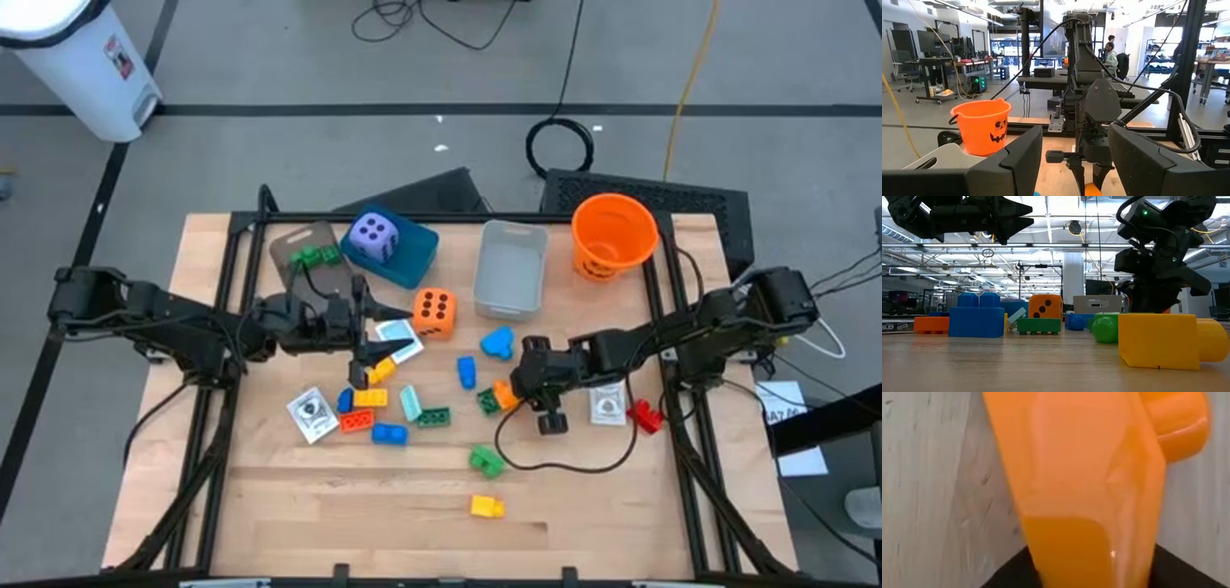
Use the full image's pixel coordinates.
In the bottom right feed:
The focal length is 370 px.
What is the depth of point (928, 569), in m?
0.114
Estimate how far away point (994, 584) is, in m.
0.073
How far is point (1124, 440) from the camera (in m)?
0.079
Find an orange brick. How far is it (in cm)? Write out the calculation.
Location: (1088, 496)
Opposite edges: (1018, 519), (1165, 473)
Apparent size = √((1165 − 1018)² + (519 − 473)²) = 154 px
Actual size ≈ 3.3 cm
Depth = focal length × actual size ÷ apparent size = 370 × 3.3 ÷ 154 = 7.9 cm
